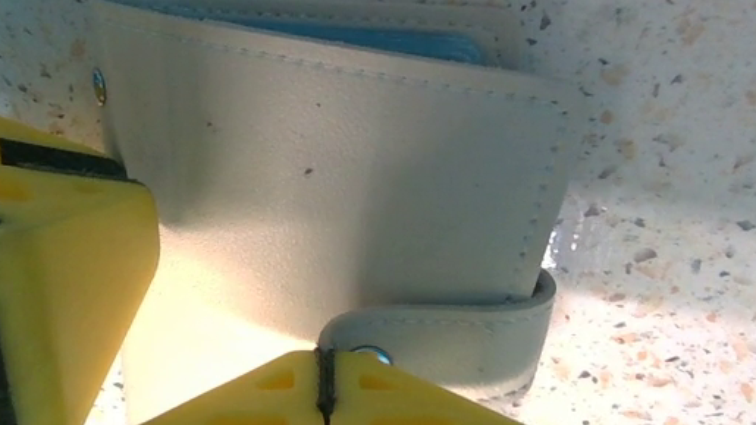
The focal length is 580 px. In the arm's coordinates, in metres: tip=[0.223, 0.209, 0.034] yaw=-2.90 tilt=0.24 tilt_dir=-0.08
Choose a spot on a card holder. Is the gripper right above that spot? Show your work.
Card holder: pixel (363, 194)
Spot straight below the gripper: (344, 336)
Offset right in the picture ~ 0.003 m
Offset up in the picture ~ 0.029 m
Picture right, in the arm's axes = (cos(yaw), sin(yaw)) = (cos(-2.90), sin(-2.90)) = (-0.971, -0.239)
Picture up, in the arm's axes = (-sin(yaw), cos(yaw)) = (0.239, -0.971)
Move = offset right * picture right + offset up * picture up = 0.003 * (-0.971, -0.239) + 0.029 * (0.239, -0.971) = (0.004, -0.029) m
New position = tip + move = (0.223, 0.209) + (0.004, -0.029) = (0.227, 0.180) m
Distance to move = sqrt(0.004**2 + (-0.029)**2) = 0.029 m
Lined up (within 0.02 m)? 0.029 >= 0.02, so no
